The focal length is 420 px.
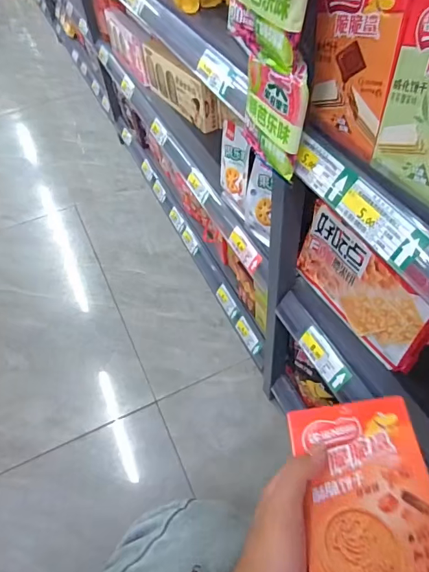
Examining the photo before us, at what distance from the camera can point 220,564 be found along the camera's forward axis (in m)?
0.340

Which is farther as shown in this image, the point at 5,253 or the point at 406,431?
the point at 5,253

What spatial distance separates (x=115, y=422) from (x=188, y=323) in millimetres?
296

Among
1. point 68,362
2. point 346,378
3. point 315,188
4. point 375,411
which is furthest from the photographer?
point 68,362

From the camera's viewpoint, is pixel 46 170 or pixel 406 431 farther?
pixel 46 170

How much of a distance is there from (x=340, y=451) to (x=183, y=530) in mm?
157

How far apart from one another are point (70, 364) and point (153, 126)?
59.7 cm

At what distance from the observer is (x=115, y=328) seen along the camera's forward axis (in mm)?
1064

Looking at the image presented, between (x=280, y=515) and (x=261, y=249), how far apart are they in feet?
1.502

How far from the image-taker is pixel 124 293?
112.9cm

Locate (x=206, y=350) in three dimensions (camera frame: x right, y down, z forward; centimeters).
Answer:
(-2.0, 15.8, 102.8)

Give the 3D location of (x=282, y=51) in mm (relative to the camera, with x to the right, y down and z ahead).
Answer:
(55, -192, 347)

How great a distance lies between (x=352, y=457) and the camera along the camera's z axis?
319mm

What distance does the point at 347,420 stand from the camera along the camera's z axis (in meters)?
0.337

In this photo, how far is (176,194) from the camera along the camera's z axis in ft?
3.848

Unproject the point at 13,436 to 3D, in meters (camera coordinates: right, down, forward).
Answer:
(-0.420, 0.316, 0.887)

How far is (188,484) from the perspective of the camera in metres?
0.820

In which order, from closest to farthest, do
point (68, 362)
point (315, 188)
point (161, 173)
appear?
point (315, 188) < point (68, 362) < point (161, 173)

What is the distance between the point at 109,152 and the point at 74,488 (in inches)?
48.59

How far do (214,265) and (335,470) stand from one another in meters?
0.735

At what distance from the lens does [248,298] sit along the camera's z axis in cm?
88.3

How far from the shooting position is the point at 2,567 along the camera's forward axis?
0.764 m

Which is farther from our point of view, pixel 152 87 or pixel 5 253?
pixel 5 253
